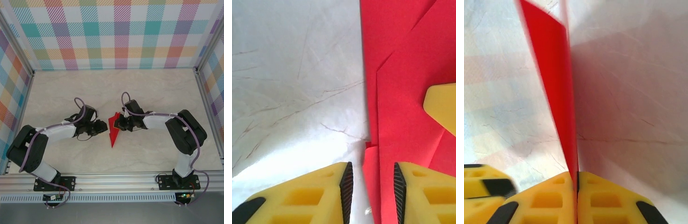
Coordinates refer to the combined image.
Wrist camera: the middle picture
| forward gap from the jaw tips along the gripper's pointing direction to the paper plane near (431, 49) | 6.0 cm. |
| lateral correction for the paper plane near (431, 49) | Right. |
